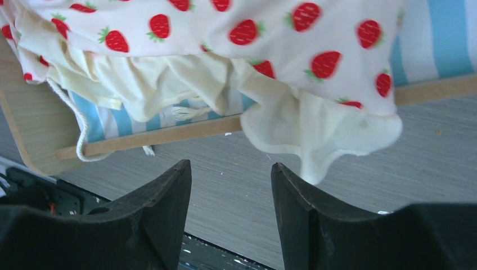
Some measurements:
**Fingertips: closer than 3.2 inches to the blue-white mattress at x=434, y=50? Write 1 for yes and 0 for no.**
0

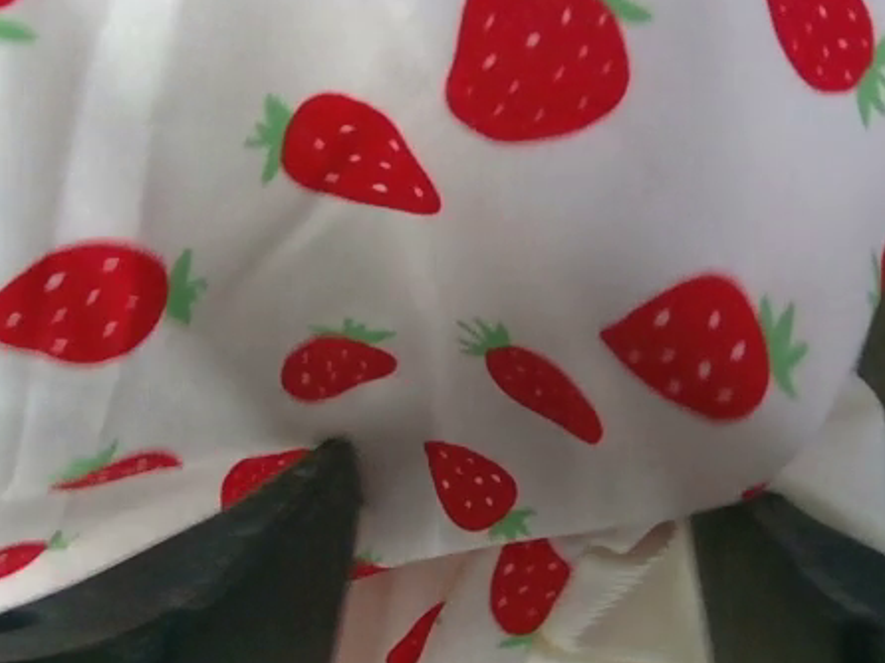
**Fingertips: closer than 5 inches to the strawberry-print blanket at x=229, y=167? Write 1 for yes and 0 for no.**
1

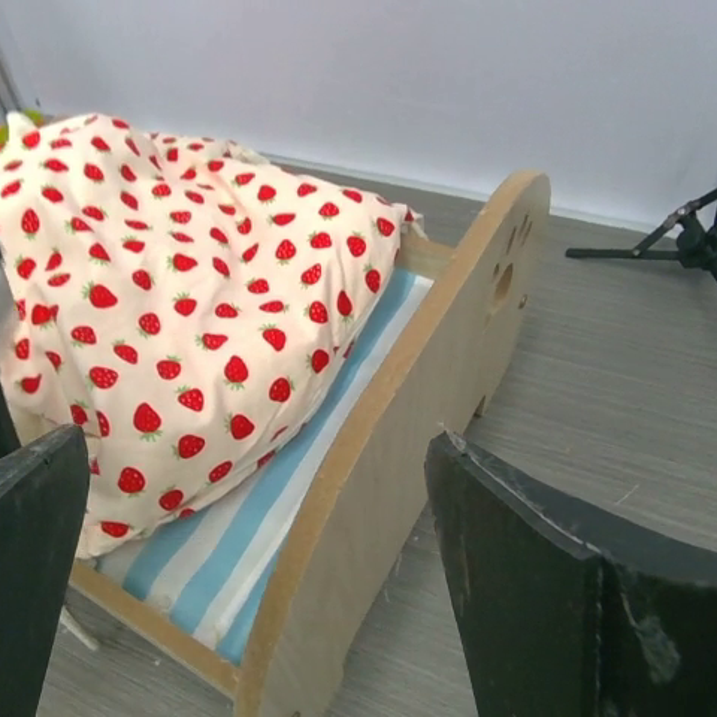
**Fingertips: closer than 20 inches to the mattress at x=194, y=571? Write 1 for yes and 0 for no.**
1

